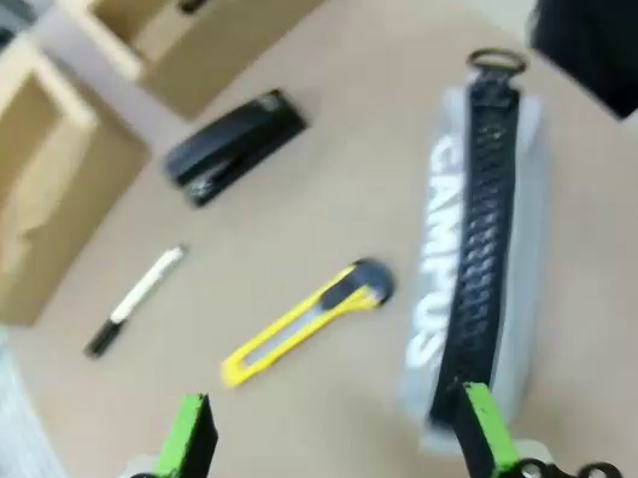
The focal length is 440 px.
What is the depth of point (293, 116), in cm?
33.5
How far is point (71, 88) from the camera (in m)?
0.365
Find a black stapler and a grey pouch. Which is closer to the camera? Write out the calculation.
Black stapler: pixel (210, 159), depth ≈ 32.5 cm
Grey pouch: pixel (486, 190), depth ≈ 20.5 cm
Depths: 20.5 < 32.5
Closer: grey pouch
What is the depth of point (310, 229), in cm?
33.7
